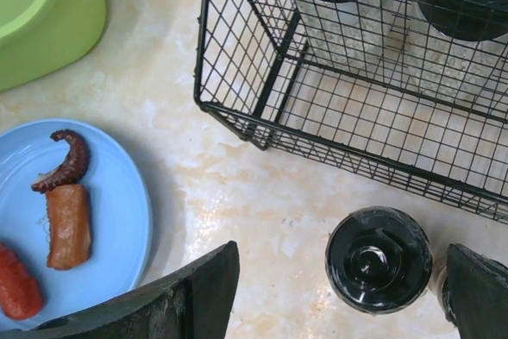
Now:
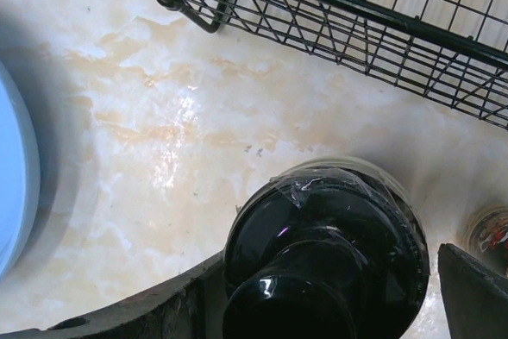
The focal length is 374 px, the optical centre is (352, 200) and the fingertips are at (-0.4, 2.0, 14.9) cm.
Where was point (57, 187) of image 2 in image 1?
[157, 249]
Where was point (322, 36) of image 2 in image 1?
[329, 153]
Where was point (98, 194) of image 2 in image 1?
[183, 253]
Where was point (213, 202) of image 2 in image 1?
[259, 257]
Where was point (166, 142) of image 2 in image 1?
[231, 218]
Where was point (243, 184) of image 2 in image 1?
[280, 244]
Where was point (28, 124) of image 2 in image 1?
[150, 208]
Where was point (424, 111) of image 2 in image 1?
[396, 194]
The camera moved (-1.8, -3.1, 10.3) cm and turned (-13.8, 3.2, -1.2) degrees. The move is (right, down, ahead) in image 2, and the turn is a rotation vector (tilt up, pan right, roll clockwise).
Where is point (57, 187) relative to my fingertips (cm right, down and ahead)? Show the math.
Same point in image 1: (157, 249)
Lens distortion: small
Corrected for the turn = (157, 249) rotated by (13.8, -3.2, 1.2) degrees = (130, 154)
Shift in x = 130 - 57 = 73 px
Pixels from centre = 130 - 352 = -222 px
Depth = (focal length * move right - pixels from centre * move ahead) / shift = (374 * (-1.8) - (-222) * 10.3) / 73 = (-673.2 - (-2286.6)) / 73 = 1613.4 / 73 = 22.1 cm
Right of the camera ~ -17.7 cm
Down from the camera ~ -0.8 cm
From the fingertips = (right, down, depth) - fingertips = (-17.7, -0.8, 22.1) - (-0.4, 2.0, 14.9) = (-17.3, -2.8, 7.2) cm
If I closed now, would that point be between the fingertips? no
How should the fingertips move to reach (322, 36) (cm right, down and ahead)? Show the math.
Same point in image 1: (329, 153)
Lens distortion: small
Corrected for the turn = (329, 153) rotated by (13.8, -3.2, 1.2) degrees = (308, 55)
Shift in y = 55 - 36 = 19 px
Pixels from centre = 55 - 200 = -145 px
Depth = (focal length * move down - pixels from centre * move ahead) / shift = (374 * (-3.1) - (-145) * 10.3) / 19 = (-1159.4 - (-1493.5)) / 19 = 334.1 / 19 = 17.6 cm
Right of the camera = (x - centre x) * depth / focal length = (322 - 352) * 17.6 / 374 = -1.4 cm
Down from the camera = (y - centre y) * depth / focal length = (36 - 200) * 17.6 / 374 = -7.7 cm
From the fingertips = (right, down, depth) - fingertips = (-1.4, -7.7, 17.6) - (-0.4, 2.0, 14.9) = (-1.0, -9.7, 2.7) cm
If I closed now, would that point be between the fingertips? no
